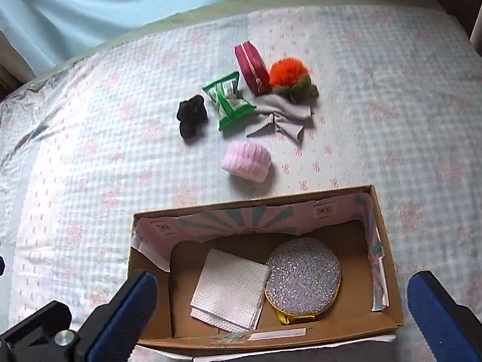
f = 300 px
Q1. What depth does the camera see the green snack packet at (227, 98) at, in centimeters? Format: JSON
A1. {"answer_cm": 50.7}

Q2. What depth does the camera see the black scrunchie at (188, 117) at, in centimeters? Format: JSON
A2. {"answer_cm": 50.2}

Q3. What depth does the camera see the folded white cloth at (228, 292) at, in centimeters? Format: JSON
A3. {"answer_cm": 39.7}

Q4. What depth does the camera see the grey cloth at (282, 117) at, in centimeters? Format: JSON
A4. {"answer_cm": 50.7}

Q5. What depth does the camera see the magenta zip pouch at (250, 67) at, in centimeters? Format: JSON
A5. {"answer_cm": 49.7}

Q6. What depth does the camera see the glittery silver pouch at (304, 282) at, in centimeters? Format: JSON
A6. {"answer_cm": 37.3}

